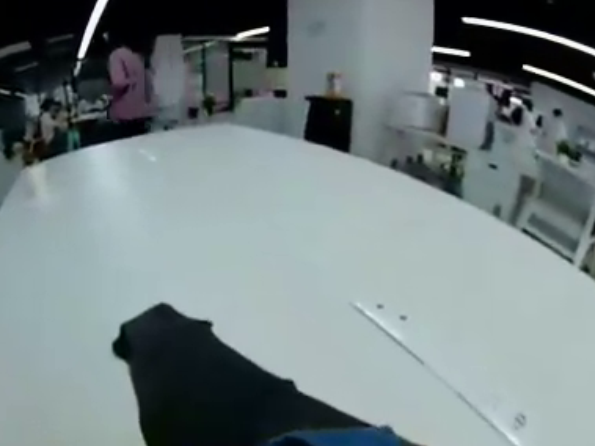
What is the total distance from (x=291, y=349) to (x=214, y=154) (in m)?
0.905

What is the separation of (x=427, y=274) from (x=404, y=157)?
237.0cm

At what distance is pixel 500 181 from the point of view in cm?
182.6

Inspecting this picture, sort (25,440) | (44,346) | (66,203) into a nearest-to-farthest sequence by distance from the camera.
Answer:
(25,440)
(44,346)
(66,203)

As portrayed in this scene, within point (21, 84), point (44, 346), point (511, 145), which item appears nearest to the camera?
point (44, 346)

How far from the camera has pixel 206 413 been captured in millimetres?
251

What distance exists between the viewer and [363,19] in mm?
2315

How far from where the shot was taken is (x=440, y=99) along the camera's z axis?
221.7 cm

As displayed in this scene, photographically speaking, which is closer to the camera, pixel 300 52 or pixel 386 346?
pixel 386 346

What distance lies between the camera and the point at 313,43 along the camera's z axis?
2781mm

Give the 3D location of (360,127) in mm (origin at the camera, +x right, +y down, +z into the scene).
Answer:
(521, -788, 2628)

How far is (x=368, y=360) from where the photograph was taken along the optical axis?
33.0 centimetres

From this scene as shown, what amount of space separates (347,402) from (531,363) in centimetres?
27.2

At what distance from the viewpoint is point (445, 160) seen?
2.405 m

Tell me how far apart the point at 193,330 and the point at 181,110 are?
18.075 feet

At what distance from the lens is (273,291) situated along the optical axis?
430mm

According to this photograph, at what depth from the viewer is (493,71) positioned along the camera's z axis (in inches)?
174.02

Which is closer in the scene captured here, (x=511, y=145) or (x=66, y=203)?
(x=66, y=203)

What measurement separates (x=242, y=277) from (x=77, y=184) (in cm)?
74.0

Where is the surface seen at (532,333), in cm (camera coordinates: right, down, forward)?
(35.8, 13.6, 38.6)

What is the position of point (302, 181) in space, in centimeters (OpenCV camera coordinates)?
(1.4, -10.8, 86.2)

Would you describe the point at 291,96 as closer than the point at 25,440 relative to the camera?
No

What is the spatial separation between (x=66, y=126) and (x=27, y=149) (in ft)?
3.075
